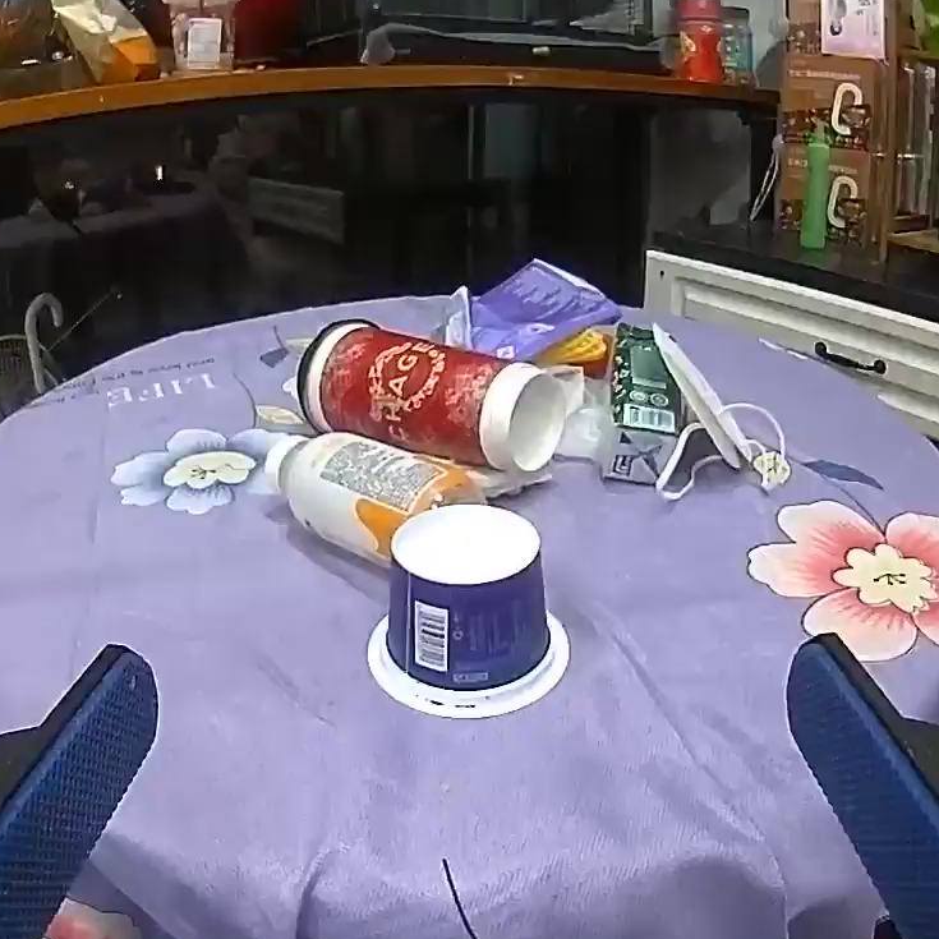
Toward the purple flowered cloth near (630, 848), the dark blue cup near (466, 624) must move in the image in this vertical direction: down.
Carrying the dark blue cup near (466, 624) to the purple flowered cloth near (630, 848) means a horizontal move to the right in the frame.
